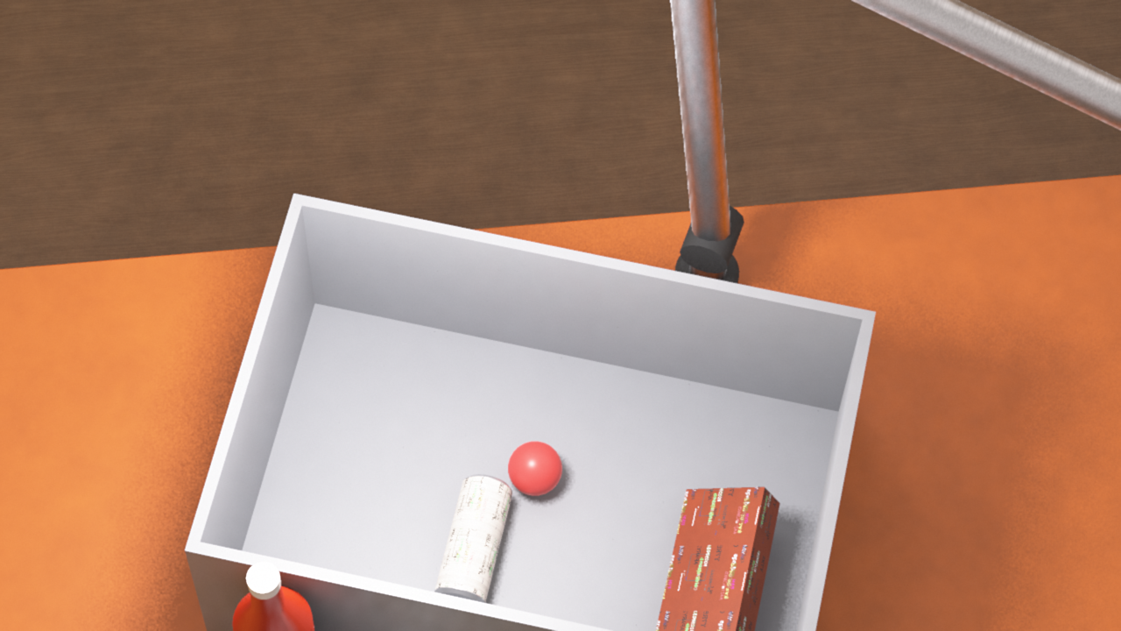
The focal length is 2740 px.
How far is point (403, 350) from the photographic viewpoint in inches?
115.92

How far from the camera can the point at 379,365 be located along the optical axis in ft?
9.632

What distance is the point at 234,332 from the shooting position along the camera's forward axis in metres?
2.953

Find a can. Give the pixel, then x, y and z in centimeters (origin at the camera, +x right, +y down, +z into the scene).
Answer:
(475, 538), at (-8.7, 22.7, 279.0)

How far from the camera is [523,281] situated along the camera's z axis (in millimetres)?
2816

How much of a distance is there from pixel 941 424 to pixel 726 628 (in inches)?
14.33

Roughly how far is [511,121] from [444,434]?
0.991m

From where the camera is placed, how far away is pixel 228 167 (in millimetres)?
3765

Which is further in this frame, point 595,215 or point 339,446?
point 595,215

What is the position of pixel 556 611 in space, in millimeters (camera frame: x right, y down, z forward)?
(-4, 304, 2812)

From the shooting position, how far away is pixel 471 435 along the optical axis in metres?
2.900

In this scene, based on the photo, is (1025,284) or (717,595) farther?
(1025,284)

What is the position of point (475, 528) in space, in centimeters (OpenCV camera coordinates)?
(-8.6, 21.8, 279.5)

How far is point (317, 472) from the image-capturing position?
287.7cm

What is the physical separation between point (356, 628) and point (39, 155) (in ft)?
4.285

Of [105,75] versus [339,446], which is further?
[105,75]

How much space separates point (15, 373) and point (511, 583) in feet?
1.913

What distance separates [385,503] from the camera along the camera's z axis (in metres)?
2.863
